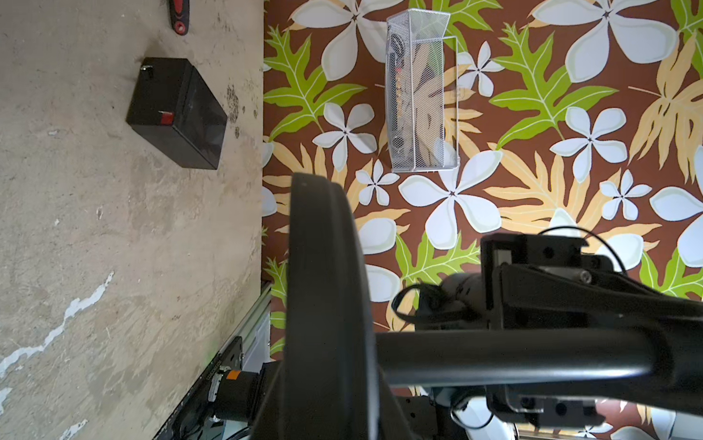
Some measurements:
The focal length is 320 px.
Tell me how far into the scene point (x=251, y=258) sits, measured from the camera. No need to be exact.
=> 655 millimetres
Checking: how far is point (x=503, y=134) from my camera right now? No need to be exact.
=> 700 millimetres
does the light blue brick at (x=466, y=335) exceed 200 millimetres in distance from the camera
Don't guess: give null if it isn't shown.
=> null
What distance separates the pole at (x=523, y=357) from the camera? No need to be exact. Don't guess: give null if it isn't shown.
=> 119 millimetres
